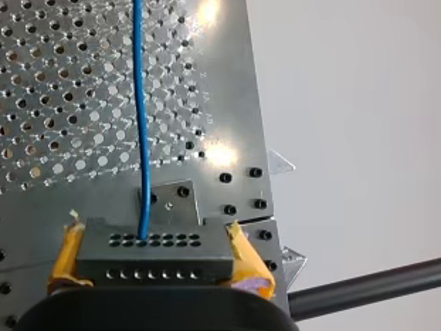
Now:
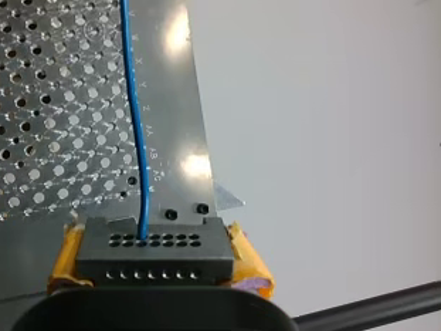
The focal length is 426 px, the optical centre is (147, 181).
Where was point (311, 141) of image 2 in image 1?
[359, 109]
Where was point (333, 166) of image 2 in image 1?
[381, 134]
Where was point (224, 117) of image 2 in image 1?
[275, 85]
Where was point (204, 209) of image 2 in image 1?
[258, 173]
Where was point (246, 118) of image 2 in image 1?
[295, 86]
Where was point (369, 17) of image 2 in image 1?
out of view
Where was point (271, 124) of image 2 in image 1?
[320, 92]
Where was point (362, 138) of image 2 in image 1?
[409, 106]
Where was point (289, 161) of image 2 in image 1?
[338, 128]
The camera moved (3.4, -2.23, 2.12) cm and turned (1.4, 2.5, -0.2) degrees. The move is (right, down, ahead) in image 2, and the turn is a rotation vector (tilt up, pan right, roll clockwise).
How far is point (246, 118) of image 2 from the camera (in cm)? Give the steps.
In image 1: (295, 86)
Lens distortion: small
Without the rotation = (295, 86) rotated by (-1.4, -2.5, 0.2) degrees = (274, 99)
Shift in x = 274 - 246 = 28 px
Pixels from centre = 274 - 147 = 127 px
Depth = (focal length * move right - pixels from centre * move ahead) / shift = (426 * 3.4 - 127 * 2.12) / 28 = (1448.4 - 269.24) / 28 = 1179.16 / 28 = 42.1 cm
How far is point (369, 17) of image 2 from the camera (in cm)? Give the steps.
In image 1: out of view, so can't triangulate
Depth by eye ≈ 43.5 cm
